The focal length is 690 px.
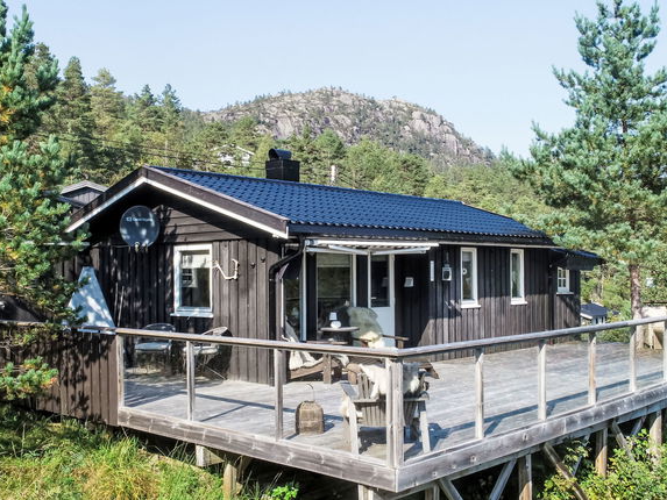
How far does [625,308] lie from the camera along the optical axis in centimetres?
2385

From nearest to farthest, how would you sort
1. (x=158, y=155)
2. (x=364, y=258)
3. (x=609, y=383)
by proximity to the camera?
1. (x=609, y=383)
2. (x=364, y=258)
3. (x=158, y=155)

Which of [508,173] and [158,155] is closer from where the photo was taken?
[508,173]

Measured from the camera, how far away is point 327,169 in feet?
190

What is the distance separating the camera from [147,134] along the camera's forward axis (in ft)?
190

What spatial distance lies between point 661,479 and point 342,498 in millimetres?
3805

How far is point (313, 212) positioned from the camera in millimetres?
10091

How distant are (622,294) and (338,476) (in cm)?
3145

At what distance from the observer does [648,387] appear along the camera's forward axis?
9282mm

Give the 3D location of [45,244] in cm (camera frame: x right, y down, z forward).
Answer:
(-316, -6, 752)

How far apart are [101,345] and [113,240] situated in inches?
150

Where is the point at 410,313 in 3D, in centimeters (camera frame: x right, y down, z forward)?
(132, 109, 1181)

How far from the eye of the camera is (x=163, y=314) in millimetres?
10592

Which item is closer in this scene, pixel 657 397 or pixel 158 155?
pixel 657 397

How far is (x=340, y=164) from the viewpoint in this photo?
2400 inches

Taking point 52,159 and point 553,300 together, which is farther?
point 553,300

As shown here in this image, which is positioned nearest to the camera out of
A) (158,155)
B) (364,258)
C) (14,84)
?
(14,84)

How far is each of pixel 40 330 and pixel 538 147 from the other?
1072 centimetres

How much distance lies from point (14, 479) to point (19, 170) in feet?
10.4

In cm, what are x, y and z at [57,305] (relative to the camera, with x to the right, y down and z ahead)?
(-314, 63, 777)

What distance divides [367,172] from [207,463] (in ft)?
175

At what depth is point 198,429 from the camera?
6.93 meters

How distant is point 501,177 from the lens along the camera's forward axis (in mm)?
70978
